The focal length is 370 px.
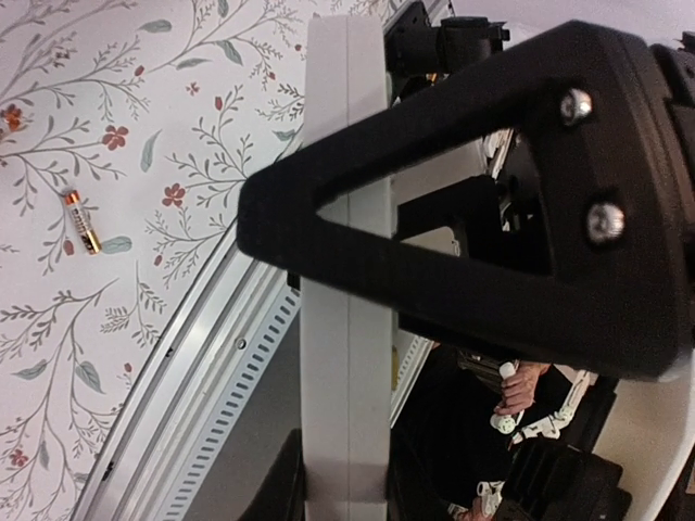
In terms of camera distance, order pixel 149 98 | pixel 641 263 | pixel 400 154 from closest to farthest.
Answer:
pixel 641 263, pixel 400 154, pixel 149 98

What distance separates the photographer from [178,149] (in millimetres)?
244

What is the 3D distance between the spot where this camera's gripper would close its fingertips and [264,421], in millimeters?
331

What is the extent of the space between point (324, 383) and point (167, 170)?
22.6 centimetres

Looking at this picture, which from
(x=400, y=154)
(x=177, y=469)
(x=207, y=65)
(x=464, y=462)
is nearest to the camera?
(x=400, y=154)

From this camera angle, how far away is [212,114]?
259 millimetres

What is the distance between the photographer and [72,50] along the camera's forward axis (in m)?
0.162

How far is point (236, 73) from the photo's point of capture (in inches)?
10.41

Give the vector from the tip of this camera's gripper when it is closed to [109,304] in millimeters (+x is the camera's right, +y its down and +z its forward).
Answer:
(-167, -18, 132)

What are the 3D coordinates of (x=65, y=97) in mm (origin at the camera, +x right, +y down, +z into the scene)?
(-171, -97, 169)

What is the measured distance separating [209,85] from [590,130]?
271mm

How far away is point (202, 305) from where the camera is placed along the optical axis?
0.957 feet

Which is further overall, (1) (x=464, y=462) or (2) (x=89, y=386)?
(1) (x=464, y=462)

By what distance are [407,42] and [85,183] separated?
1.256 feet

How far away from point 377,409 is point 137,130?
0.236 meters

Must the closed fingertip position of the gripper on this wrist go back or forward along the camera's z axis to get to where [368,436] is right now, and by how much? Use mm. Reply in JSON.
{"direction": "back", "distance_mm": 21}

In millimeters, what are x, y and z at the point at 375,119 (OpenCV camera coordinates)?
(6, -24, 63)

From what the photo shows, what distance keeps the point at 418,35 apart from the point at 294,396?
0.460 metres

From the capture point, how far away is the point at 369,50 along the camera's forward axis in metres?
0.081

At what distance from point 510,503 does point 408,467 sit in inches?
2.16

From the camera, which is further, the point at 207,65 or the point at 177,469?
the point at 177,469

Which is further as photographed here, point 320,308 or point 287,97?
point 287,97

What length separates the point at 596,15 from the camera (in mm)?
404

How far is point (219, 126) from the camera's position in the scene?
0.267 meters

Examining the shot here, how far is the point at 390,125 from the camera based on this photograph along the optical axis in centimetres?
6.2

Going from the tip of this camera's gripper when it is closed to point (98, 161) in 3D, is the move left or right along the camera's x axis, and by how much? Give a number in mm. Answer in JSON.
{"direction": "left", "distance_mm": 160}

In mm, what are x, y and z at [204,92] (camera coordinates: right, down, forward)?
(-106, -123, 249)
